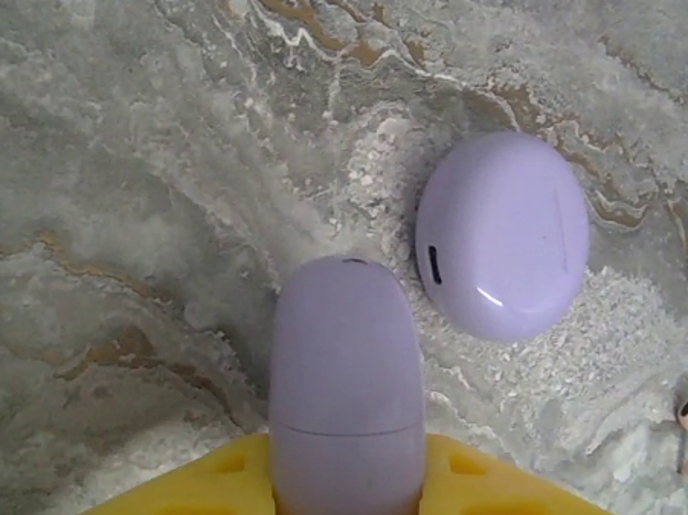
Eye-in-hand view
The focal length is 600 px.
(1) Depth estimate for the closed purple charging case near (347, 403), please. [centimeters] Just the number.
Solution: 6.9
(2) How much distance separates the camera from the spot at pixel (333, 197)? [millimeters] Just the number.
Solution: 126
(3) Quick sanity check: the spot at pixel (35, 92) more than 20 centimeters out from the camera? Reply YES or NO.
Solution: NO
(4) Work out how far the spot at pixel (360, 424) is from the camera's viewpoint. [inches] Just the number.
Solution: 2.7
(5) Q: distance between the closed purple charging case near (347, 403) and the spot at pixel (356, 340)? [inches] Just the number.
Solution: 0.3
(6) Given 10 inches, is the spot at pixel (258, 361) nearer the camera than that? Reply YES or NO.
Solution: YES
